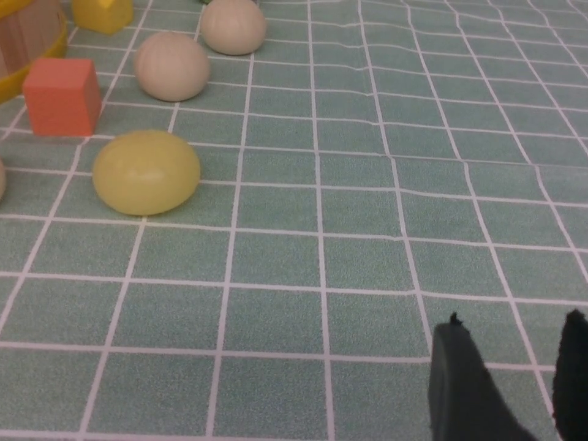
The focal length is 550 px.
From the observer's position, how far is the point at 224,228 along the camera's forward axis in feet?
1.01

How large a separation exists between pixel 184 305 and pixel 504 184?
0.713 feet

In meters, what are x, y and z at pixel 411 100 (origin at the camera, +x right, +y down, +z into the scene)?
(0.089, -0.091, 0.425)

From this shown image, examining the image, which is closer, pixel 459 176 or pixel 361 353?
pixel 361 353

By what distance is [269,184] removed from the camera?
0.34 metres

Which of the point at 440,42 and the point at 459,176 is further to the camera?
the point at 440,42

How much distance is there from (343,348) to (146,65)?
0.24m

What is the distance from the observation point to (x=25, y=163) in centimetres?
33.6

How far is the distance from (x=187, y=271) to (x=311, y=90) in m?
0.20

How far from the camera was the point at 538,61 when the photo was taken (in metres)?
0.49

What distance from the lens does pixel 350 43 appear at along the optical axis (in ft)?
1.59

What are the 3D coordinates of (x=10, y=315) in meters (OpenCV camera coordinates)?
(-0.130, 0.044, 0.256)

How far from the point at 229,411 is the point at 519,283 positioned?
0.544 feet

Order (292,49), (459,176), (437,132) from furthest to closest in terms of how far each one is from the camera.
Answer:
(292,49)
(437,132)
(459,176)

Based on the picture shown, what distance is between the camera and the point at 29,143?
1.149 feet

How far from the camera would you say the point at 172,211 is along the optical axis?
31.5cm

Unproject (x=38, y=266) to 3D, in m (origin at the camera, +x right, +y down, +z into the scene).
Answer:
(-0.127, 0.023, 0.279)

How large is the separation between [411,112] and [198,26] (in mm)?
206

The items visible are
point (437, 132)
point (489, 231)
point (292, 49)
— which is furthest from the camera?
point (292, 49)

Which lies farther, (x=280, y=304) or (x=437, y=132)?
(x=437, y=132)

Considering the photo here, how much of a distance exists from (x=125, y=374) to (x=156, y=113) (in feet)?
0.67

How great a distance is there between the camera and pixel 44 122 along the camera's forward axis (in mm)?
351

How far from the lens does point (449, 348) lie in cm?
9.8
